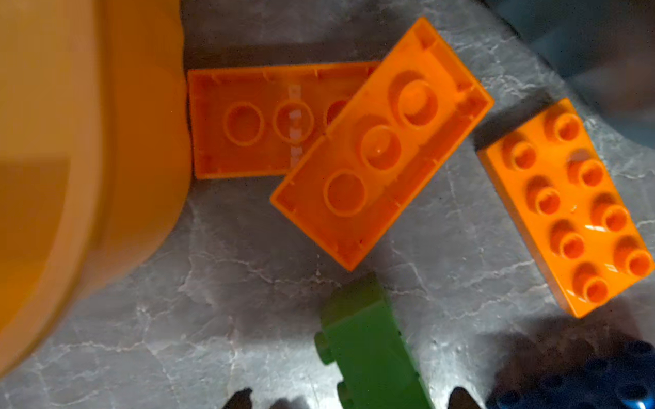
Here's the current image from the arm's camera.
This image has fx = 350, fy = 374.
what is distance of the stud-up orange brick located at <565, 209> to the camera
No need to be exact. Write numbers in words.

eleven centimetres

Estimate the distance between the camera and the green brick located at <385, 375>. No need to be exact. Write numbers in words.

ten centimetres

How much distance separates the camera from the spot at <375, 183>? No need to be exact. Write numbers in words.

ten centimetres

Find the distance between the spot at <325, 88> and the camera. No need to be exact. Write numbers in words.

eleven centimetres

